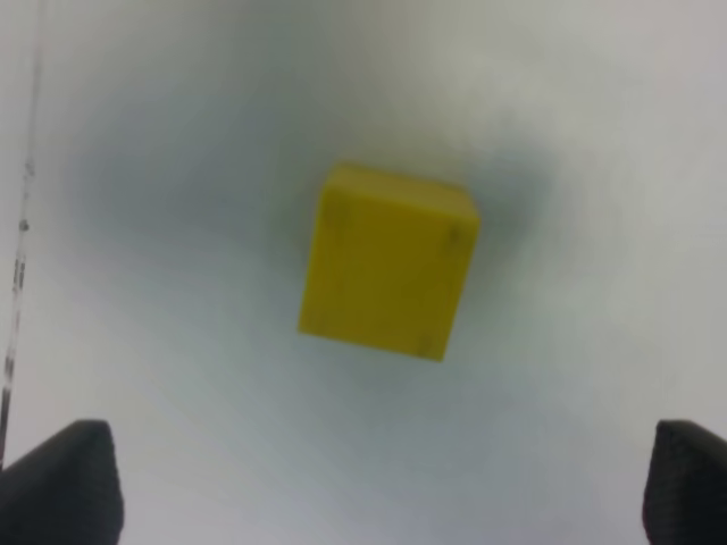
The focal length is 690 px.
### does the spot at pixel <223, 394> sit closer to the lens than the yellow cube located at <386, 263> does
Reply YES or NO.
NO

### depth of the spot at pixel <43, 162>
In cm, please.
Maybe 23 cm.

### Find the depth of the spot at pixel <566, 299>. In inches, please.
Its depth is about 9 in.

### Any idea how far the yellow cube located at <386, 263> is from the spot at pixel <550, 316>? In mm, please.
Straight line: 76 mm.

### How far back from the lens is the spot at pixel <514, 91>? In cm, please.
It's roughly 21 cm from the lens.

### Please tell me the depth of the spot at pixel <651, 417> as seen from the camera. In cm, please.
The camera is 24 cm from the spot at pixel <651, 417>.

